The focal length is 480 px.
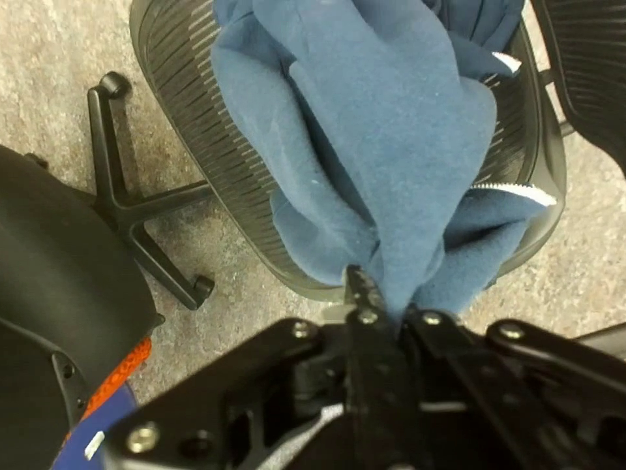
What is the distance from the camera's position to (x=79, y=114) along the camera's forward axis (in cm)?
115.9

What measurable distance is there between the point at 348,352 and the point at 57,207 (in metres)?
0.73

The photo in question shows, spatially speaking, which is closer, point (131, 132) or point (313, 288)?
point (313, 288)

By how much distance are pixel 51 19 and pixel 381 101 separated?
120.6cm

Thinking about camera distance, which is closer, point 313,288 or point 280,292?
point 313,288

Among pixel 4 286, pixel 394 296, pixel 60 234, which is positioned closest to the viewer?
pixel 394 296

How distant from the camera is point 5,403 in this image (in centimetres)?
52.9

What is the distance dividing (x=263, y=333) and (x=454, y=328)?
0.05 metres

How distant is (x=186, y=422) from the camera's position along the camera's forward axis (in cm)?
8.8

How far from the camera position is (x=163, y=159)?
3.837ft

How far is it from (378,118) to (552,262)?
1.09 metres

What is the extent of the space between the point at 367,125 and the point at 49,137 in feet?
4.19

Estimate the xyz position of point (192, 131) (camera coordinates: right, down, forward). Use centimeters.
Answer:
(-17.6, -15.1, 68.6)

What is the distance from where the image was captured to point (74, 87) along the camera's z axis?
1134 millimetres

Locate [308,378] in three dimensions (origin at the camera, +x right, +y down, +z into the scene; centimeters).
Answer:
(-0.1, 3.6, 12.1)

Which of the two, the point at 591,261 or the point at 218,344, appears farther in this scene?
the point at 218,344

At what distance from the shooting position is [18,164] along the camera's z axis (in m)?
0.71

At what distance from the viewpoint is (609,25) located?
0.31 metres

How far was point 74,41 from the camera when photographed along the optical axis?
1089 millimetres

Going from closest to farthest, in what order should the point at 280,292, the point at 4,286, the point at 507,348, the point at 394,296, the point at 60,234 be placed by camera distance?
the point at 507,348, the point at 394,296, the point at 4,286, the point at 60,234, the point at 280,292

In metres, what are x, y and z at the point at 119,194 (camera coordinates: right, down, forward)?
(-0.464, -0.096, 1.119)

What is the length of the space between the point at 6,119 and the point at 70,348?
87.9cm

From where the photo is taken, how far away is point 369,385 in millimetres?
94
